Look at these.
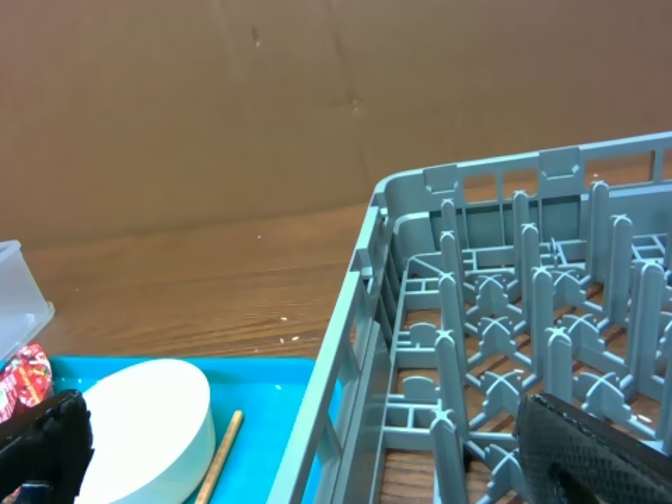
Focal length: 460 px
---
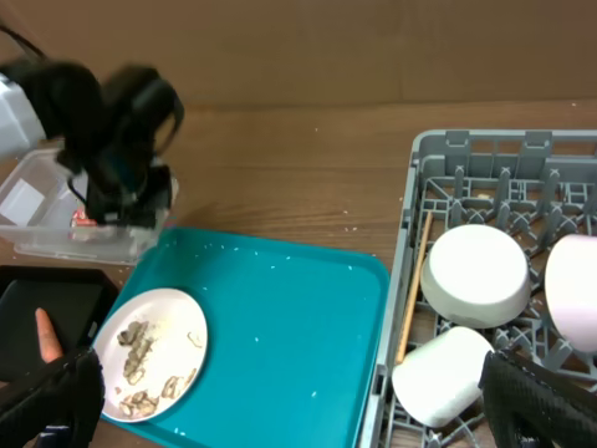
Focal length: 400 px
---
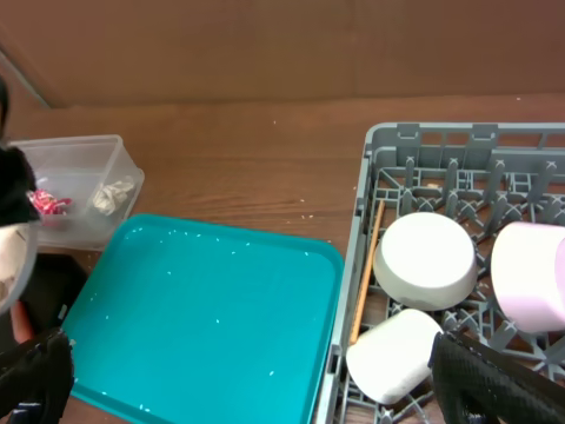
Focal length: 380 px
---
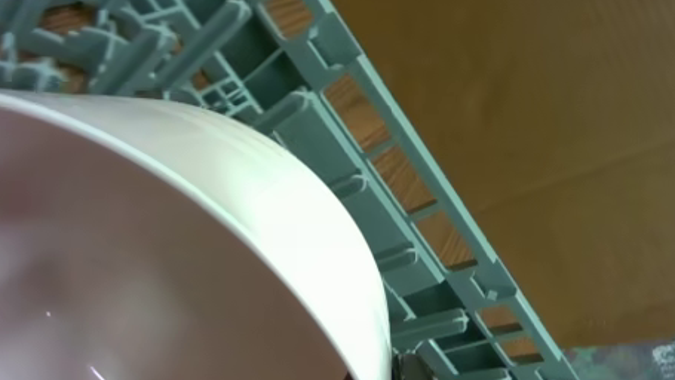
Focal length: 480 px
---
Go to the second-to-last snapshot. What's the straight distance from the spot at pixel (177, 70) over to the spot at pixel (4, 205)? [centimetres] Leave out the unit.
50.9
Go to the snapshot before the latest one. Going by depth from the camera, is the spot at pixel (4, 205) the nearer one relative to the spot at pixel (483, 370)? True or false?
False.
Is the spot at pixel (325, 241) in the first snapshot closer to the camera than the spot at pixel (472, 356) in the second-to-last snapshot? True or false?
False.
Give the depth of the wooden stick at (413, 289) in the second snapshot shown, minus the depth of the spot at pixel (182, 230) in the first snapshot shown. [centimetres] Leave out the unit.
-24.1
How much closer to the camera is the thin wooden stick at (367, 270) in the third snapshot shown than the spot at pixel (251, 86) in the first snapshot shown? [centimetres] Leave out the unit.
10.4
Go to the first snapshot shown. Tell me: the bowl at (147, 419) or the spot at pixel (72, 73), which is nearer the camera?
bowl at (147, 419)
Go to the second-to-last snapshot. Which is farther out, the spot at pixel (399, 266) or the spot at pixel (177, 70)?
spot at pixel (177, 70)
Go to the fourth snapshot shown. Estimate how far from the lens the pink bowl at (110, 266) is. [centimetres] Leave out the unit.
13.6
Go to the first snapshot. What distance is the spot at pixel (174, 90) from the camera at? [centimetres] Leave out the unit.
61.5
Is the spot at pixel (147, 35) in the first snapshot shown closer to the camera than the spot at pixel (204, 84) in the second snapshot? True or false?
True.
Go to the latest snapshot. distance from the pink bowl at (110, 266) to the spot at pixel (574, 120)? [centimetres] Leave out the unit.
36.9
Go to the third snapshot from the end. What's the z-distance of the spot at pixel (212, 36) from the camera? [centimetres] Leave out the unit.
74.1
